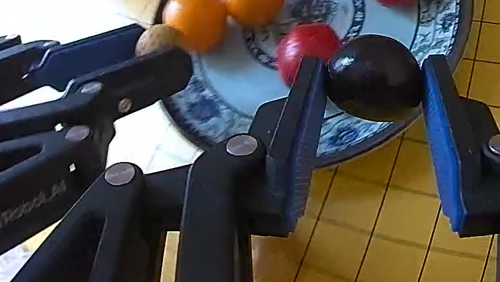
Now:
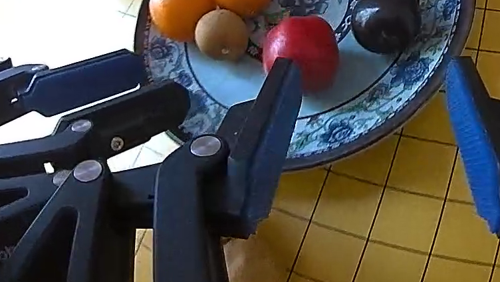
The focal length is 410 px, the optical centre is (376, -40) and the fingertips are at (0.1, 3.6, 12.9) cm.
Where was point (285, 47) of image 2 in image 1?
[298, 54]
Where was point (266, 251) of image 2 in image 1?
[278, 245]
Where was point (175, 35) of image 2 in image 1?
[188, 45]
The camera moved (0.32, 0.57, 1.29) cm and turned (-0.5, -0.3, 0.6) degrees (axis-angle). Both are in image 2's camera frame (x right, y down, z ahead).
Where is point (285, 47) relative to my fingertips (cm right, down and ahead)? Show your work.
Match in image 1: (298, 54)
Lens distortion: small
With the camera's turn undone = (298, 54) rotated by (0.5, 0.3, -0.6) degrees = (301, 51)
Parallax in x = 301 − 285 = 16 px
Pixels from centre = 301 − 376 = -75 px
Depth = (focal length × move right − pixels from centre × move ahead) / parallax = (410 × 0.32 − (-75) × 1.29) / 16 = (131.2 − (-96.75)) / 16 = 227.95 / 16 = 14.2 cm
Right of the camera ≈ -3.3 cm
Down from the camera ≈ 3.1 cm
From the fingertips = (right, down, depth) − fingertips = (-3.3, 3.1, 14.2) − (0.1, 3.6, 12.9) = (-3.4, -0.5, 1.3) cm
Is that point where the fingertips would close? maybe
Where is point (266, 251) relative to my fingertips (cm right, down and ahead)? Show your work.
Match in image 1: (278, 245)
Lens distortion: too large to triangulate
Estimated depth ≈ 11.3 cm
Right of the camera ≈ -3.8 cm
Down from the camera ≈ 10.1 cm
From the fingertips = (right, down, depth) − fingertips = (-3.8, 10.1, 11.3) − (0.1, 3.6, 12.9) = (-3.9, 6.5, -1.6) cm
Is that point where the fingertips would close? no
